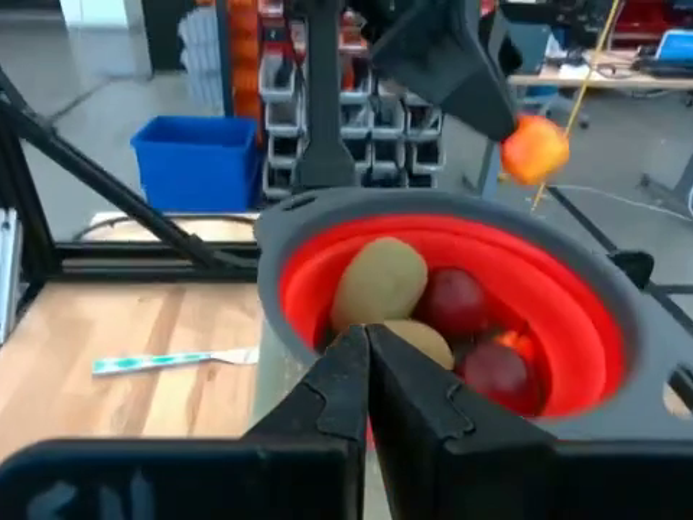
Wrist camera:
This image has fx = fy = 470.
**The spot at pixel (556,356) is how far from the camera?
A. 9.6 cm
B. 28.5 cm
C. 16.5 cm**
B.

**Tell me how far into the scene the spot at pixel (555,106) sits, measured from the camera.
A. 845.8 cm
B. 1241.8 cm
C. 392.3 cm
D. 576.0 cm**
C.

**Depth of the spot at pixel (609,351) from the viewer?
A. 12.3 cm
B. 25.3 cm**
B.

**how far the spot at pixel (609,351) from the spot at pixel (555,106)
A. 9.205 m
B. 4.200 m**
B.

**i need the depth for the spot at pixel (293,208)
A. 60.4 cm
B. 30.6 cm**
B.

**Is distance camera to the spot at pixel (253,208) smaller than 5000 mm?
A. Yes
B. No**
A.

